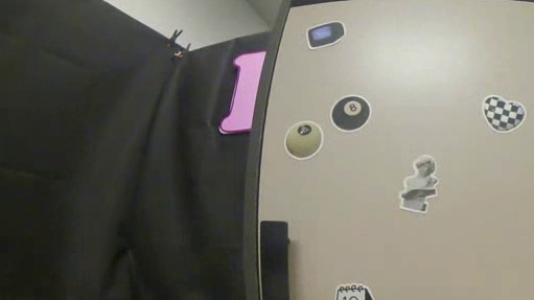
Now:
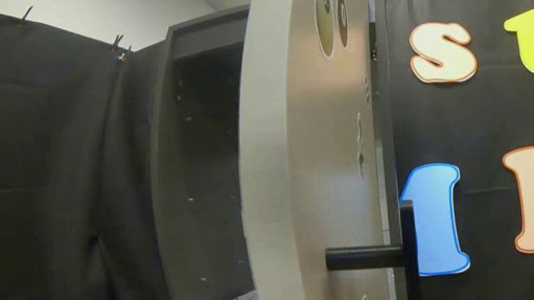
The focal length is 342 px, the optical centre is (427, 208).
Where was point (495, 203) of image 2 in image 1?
out of view
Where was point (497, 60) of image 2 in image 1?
out of view
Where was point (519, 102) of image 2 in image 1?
out of view
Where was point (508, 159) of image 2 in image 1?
out of view
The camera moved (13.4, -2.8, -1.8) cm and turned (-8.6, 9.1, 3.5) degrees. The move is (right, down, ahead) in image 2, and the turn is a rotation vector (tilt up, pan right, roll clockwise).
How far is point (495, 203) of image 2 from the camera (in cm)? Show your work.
Match in image 1: out of view, so can't triangulate
Depth ≈ 83.1 cm
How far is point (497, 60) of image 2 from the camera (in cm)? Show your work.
Match in image 1: out of view, so can't triangulate
Depth ≈ 83.3 cm
